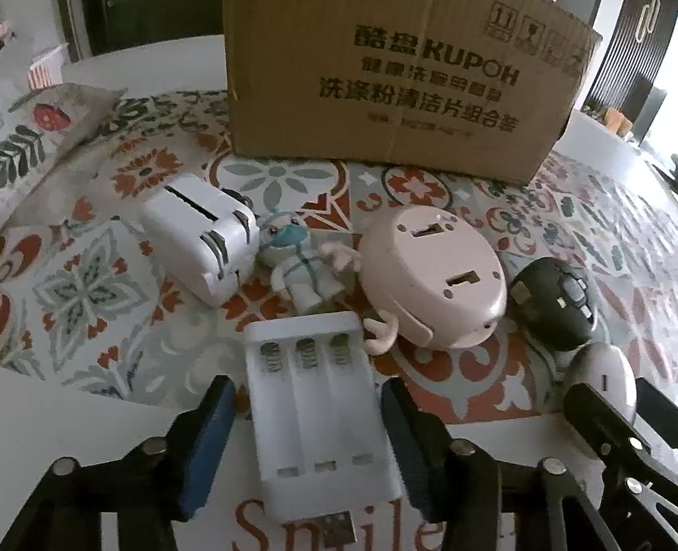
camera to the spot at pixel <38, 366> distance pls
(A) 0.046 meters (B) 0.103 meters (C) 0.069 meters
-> (B) 0.103 meters
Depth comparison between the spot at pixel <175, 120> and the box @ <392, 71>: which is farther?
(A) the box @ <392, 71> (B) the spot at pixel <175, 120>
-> (B) the spot at pixel <175, 120>
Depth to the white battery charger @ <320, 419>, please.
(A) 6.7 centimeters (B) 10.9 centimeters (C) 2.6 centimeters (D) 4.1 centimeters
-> (B) 10.9 centimeters
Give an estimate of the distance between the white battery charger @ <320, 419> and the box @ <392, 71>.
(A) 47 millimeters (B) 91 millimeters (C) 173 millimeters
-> (C) 173 millimeters
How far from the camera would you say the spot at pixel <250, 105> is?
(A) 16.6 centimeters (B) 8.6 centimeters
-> (A) 16.6 centimeters
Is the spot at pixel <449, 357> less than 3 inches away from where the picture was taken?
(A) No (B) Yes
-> (A) No
